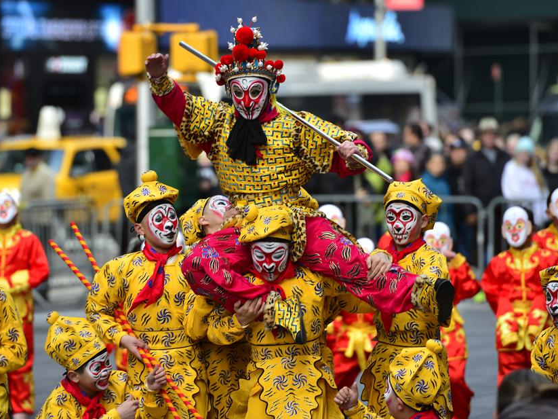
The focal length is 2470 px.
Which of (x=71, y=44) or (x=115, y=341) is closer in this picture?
(x=115, y=341)

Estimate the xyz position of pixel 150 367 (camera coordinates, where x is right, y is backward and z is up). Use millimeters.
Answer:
(-750, -14370, -919)

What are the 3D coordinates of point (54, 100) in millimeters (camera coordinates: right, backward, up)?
(-6379, -70210, 3084)

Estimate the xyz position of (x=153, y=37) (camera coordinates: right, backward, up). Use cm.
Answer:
(-155, -3044, 211)

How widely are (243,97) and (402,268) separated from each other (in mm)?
1337

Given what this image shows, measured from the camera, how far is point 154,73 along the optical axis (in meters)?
14.2

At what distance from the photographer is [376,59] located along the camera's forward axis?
5746cm

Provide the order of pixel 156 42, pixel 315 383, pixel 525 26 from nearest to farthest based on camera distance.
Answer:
pixel 315 383 → pixel 156 42 → pixel 525 26

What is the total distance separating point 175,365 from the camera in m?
14.7

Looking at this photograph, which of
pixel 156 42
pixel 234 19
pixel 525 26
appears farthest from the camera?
pixel 525 26

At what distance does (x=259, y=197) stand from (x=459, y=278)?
4.75 meters

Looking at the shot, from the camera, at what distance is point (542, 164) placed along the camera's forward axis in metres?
35.8

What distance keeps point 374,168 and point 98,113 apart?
5701 cm

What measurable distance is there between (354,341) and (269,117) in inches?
187

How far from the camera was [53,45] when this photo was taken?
226ft

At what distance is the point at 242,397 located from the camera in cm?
1427

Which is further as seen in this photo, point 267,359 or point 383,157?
point 383,157

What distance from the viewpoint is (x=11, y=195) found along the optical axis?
72.3 ft

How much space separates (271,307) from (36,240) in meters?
7.80

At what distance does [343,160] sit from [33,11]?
53.1 m

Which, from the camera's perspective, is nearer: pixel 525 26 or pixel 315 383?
pixel 315 383

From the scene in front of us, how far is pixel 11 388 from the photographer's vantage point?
19.9 metres

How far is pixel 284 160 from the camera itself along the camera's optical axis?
1423 centimetres
